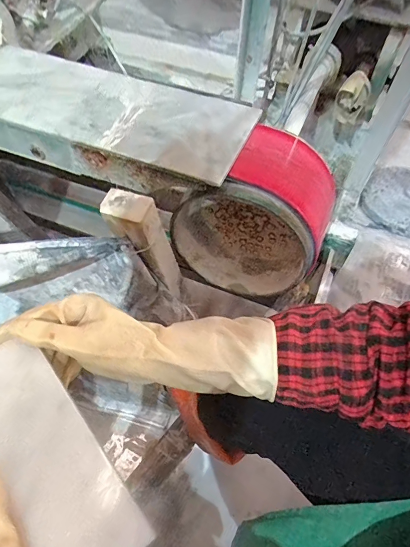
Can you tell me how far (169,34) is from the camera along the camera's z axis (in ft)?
7.86

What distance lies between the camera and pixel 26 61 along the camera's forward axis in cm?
72.5

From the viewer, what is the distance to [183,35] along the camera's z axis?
2.39 meters

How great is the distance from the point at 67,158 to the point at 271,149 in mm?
343

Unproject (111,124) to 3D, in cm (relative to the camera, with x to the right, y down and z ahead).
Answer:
(-15.6, -24.4, 63.0)

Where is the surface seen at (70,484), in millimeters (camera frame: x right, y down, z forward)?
(-98, 155, 246)

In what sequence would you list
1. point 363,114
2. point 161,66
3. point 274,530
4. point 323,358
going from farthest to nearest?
point 161,66
point 363,114
point 274,530
point 323,358

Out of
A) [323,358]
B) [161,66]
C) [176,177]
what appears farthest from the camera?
[161,66]

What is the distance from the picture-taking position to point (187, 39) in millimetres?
2393

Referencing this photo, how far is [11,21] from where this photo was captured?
81.8cm

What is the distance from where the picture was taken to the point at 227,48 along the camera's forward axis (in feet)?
7.72

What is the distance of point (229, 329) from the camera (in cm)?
32.3

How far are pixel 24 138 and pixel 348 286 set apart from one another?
47.28 inches

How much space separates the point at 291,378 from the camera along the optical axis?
29.9 centimetres

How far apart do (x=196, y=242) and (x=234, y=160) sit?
0.814 feet

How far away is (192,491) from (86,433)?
2.820 ft

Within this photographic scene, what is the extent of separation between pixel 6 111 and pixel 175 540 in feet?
3.35

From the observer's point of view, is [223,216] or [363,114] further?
[363,114]

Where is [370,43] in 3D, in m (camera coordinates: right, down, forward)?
(0.406, -0.560, 0.986)

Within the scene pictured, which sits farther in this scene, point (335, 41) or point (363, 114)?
point (363, 114)

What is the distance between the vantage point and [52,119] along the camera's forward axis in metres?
0.63

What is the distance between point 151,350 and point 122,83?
1.875 feet

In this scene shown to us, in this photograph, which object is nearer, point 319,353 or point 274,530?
point 319,353
